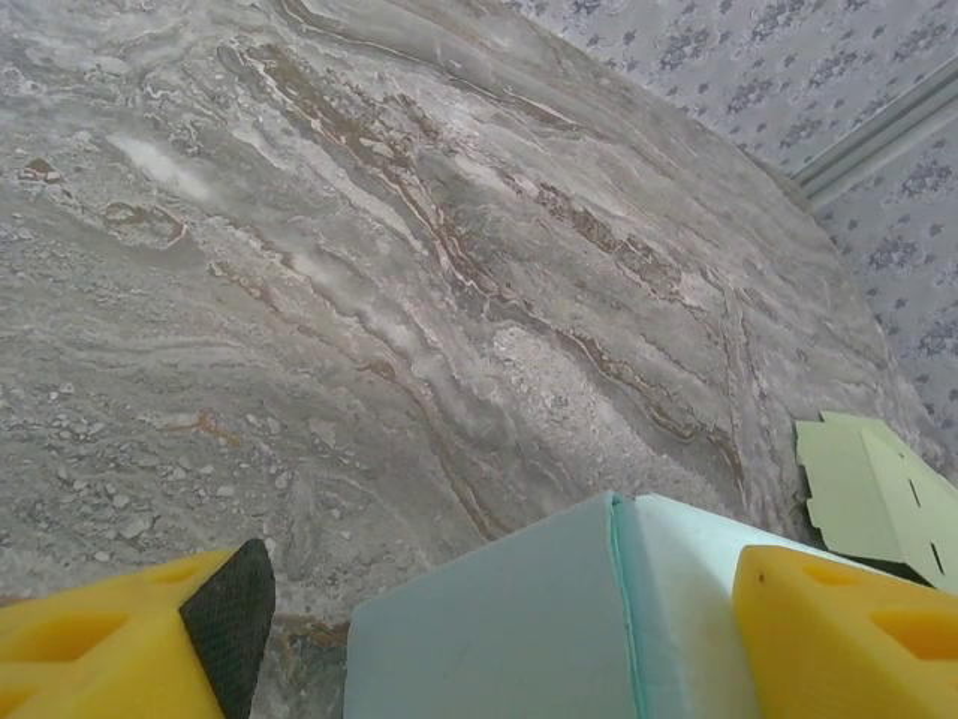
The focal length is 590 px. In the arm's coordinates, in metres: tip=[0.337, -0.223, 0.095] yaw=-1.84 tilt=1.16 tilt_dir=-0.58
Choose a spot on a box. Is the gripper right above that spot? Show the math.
Box: at (554, 614)
Going straight down, the gripper lands at: (300, 653)
Error right in the image ≈ 0.014 m
Error up in the image ≈ -0.003 m
Image right, in the arm's axes = (cos(yaw), sin(yaw)) = (cos(-1.84), sin(-1.84)) = (-0.266, -0.964)
Image up, in the arm's axes = (-sin(yaw), cos(yaw)) = (0.964, -0.266)
Move = error right × image right + error up × image up = 0.014 × (-0.266, -0.964) + (-0.003) × (0.964, -0.266) = (-0.007, -0.013) m
Target = tip + move = (0.337, -0.223) + (-0.007, -0.013) = (0.330, -0.236) m
Distance to move = √((-0.007)² + (-0.013)²) = 0.015 m
Lined up (within 0.02 m)? 0.015 < 0.02, so yes
